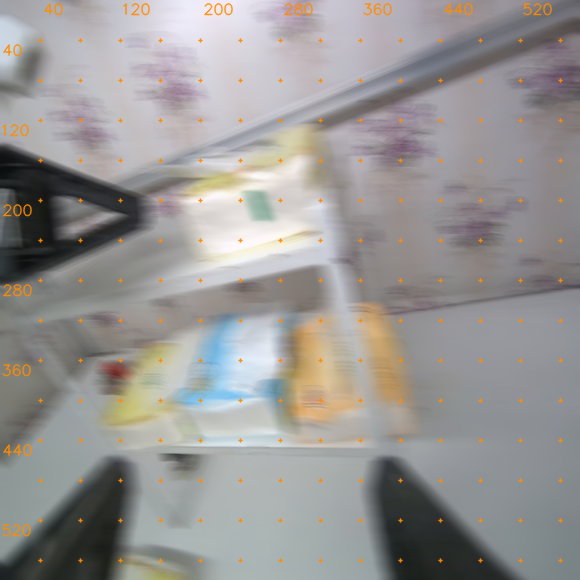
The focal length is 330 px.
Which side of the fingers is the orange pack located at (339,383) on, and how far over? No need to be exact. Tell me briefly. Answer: Around 8 cm to the right.
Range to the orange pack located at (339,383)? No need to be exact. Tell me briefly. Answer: Somewhere near 27 cm.
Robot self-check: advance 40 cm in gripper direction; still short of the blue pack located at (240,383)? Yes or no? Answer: No.
